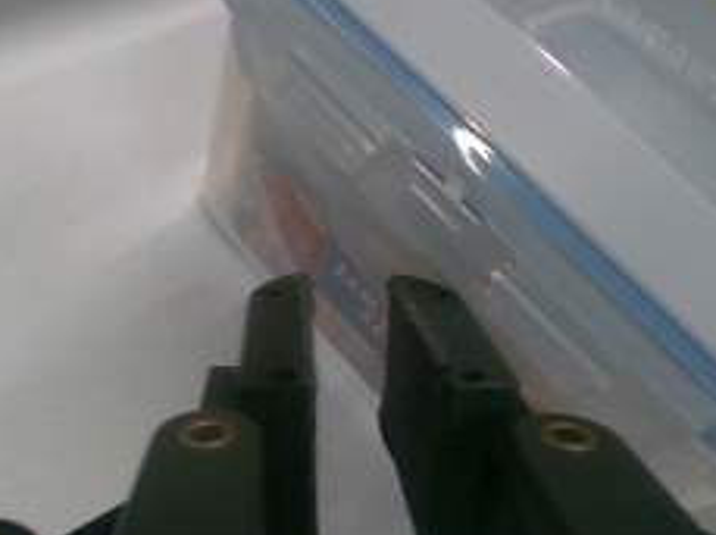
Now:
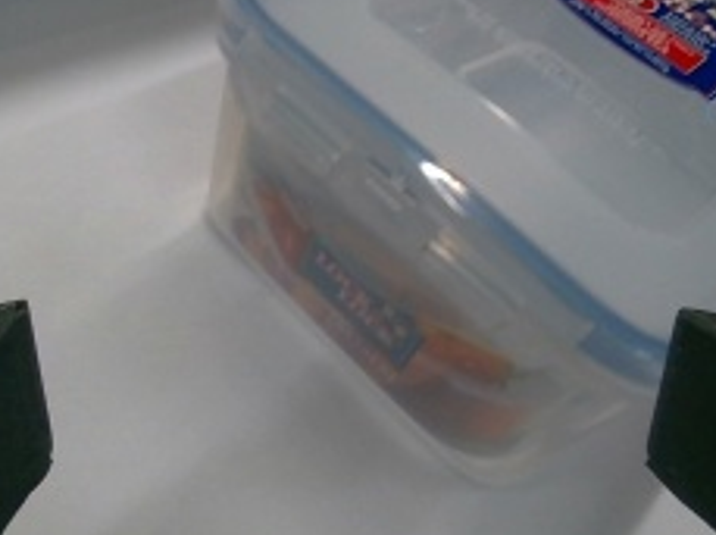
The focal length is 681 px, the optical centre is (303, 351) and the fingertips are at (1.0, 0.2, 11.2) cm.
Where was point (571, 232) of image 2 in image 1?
[685, 266]
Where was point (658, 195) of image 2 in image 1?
out of view
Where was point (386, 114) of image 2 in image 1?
[439, 91]
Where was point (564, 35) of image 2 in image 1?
out of view
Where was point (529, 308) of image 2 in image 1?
[632, 373]
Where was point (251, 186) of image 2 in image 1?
[257, 172]
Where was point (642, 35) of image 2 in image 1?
out of view
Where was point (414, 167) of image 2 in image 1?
[475, 167]
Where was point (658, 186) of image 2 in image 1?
out of view
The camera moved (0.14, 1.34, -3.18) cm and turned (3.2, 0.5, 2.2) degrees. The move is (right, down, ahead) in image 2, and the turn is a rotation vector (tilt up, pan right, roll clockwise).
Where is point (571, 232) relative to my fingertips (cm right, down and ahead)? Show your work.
Same point in image 1: (685, 266)
Lens distortion: small
With the camera's turn undone = (685, 266) rotated by (-3.2, -0.5, -2.2) degrees = (672, 290)
Shift in x = 672 - 571 = 101 px
Pixels from centre = 672 - 303 = 369 px
Depth = (focal length × move right - pixels from centre × move ahead) / shift = (681 × 0.14 - 369 × (-3.18)) / 101 = (95.34 - (-1173.42)) / 101 = 1268.76 / 101 = 12.6 cm
Right of the camera = (x - centre x) × depth / focal length = (571 - 303) × 12.6 / 681 = 5.0 cm
Down from the camera = (y - centre y) × depth / focal length = (232 - 351) × 12.6 / 681 = -2.2 cm
Offset = (right, down, depth) - fingertips = (5.0, -2.2, 12.6) - (1.0, 0.2, 11.2) = (4.0, -2.4, 1.4) cm
Between the fingers? no
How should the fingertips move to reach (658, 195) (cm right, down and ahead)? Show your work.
Same point in image 1: out of view, so can't triangulate
Estimated depth ≈ 13.3 cm
Right of the camera = (x - centre x) × depth / focal length = (658 - 303) × 13.3 / 681 = 6.9 cm
Down from the camera = (y - centre y) × depth / focal length = (195 - 351) × 13.3 / 681 = -3.0 cm
Offset = (right, down, depth) - fingertips = (6.9, -3.0, 13.3) - (1.0, 0.2, 11.2) = (5.9, -3.2, 2.1) cm
Between the fingers? no
